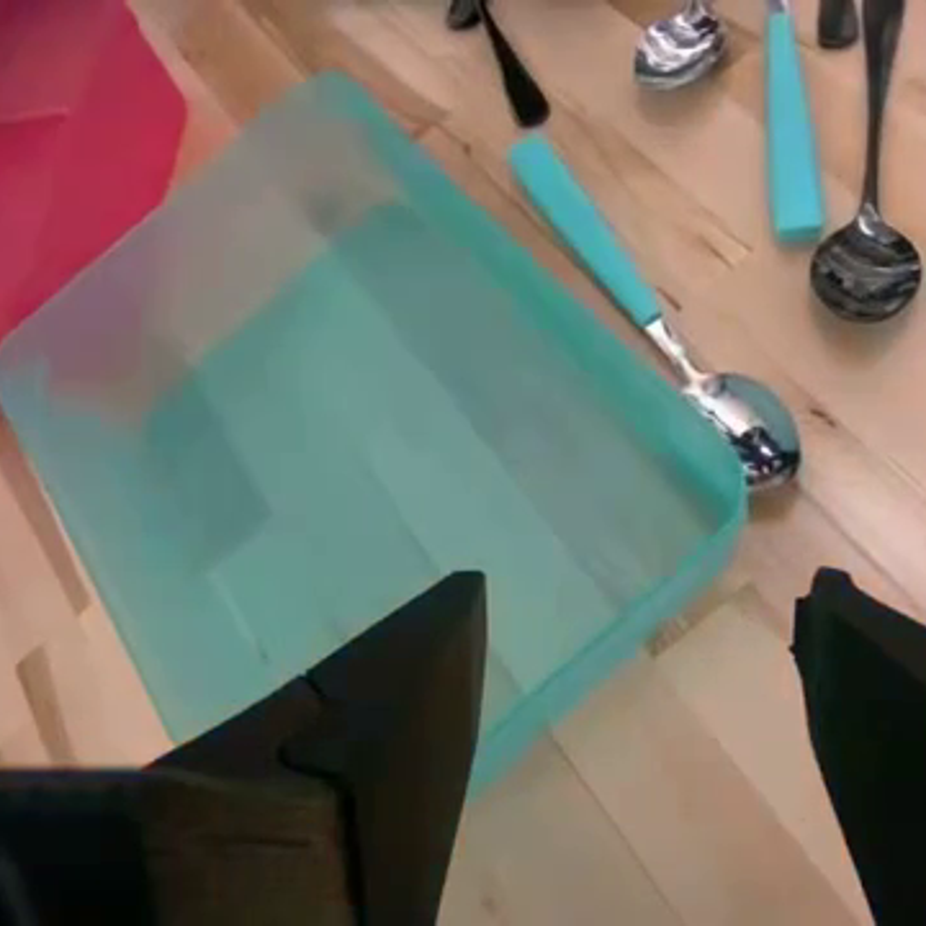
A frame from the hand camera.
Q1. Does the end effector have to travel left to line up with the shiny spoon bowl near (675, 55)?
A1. no

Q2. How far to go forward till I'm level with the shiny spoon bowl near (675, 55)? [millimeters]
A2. Looks like 292 millimeters.

